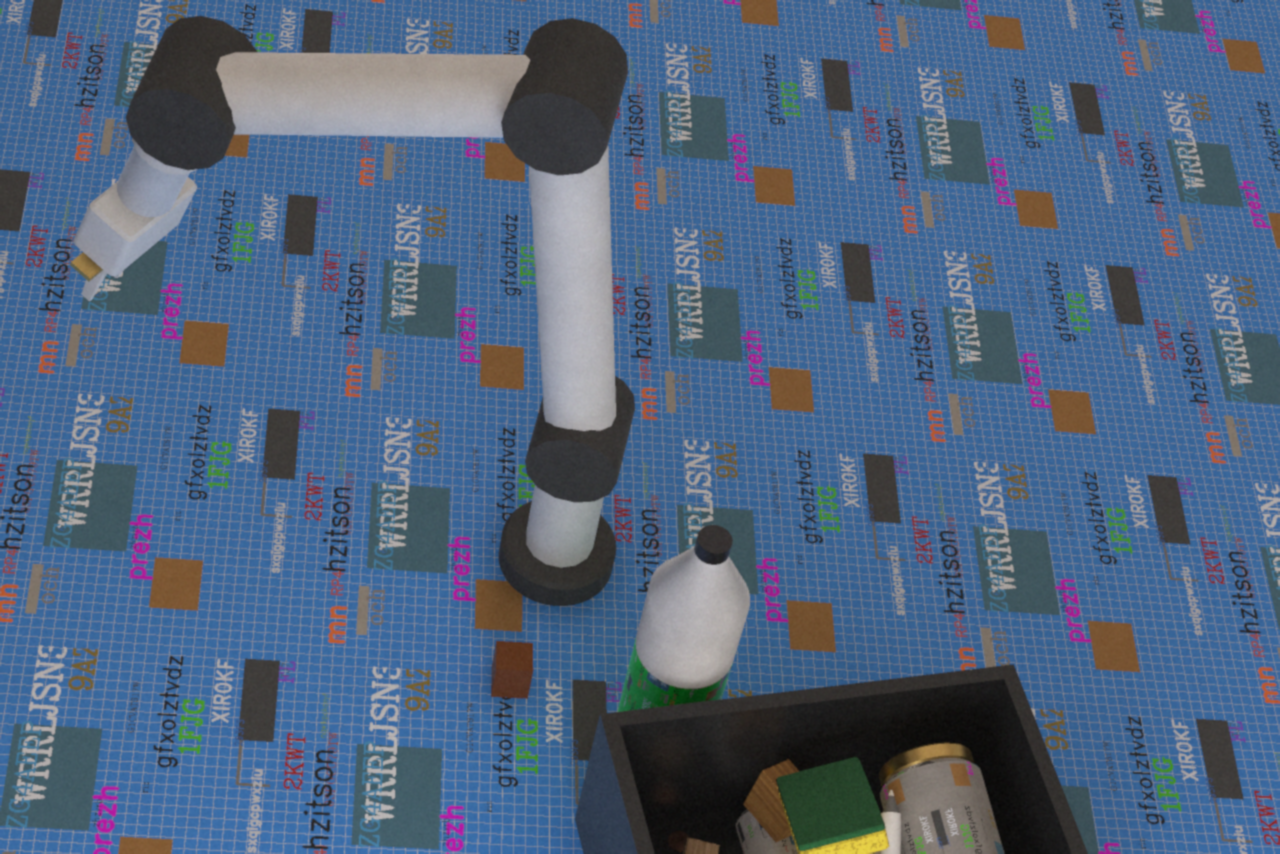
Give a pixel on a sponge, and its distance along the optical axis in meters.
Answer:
[832, 810], 2.109 meters

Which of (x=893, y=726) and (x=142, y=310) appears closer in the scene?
(x=893, y=726)

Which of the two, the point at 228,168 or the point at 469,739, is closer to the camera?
the point at 469,739

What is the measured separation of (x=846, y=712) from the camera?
2205mm

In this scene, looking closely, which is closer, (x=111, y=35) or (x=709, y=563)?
(x=709, y=563)

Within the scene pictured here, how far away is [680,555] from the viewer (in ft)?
7.016

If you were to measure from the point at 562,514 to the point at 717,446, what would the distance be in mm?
284

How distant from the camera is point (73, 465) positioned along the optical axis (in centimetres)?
244.0

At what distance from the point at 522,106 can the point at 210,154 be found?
0.866 feet

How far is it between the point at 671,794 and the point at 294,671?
370 mm

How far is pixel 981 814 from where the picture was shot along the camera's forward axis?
2.136 meters

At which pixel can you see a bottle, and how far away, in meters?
(688, 627), 2.126 meters

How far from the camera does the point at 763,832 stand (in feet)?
7.296

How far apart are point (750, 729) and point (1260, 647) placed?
0.614m

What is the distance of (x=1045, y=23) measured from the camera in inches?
121.85

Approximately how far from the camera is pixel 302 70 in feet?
6.566

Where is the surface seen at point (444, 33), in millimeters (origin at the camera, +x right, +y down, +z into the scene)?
(-226, -456, 2921)

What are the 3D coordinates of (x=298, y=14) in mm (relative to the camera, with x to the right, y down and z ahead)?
(-393, -475, 2905)

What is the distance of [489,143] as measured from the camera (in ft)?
9.232
